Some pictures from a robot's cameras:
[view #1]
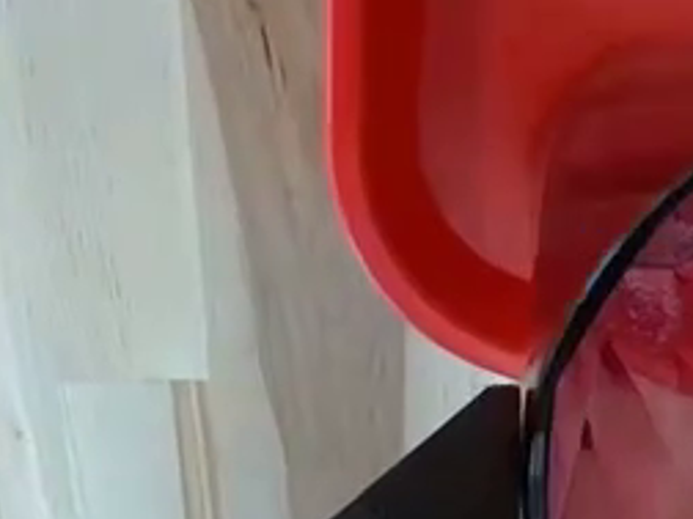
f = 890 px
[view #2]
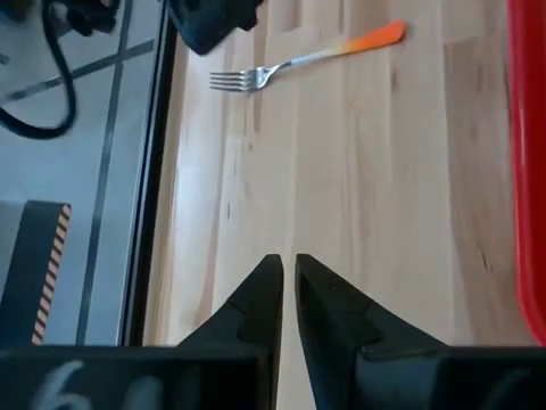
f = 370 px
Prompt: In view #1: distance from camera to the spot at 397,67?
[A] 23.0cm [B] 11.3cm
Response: A

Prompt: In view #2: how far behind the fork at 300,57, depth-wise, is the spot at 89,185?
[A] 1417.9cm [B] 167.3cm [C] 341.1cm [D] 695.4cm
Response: B

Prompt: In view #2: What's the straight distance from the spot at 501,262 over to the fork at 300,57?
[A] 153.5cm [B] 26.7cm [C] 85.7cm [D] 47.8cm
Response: B

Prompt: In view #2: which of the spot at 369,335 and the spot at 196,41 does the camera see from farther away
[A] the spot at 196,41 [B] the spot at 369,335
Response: A

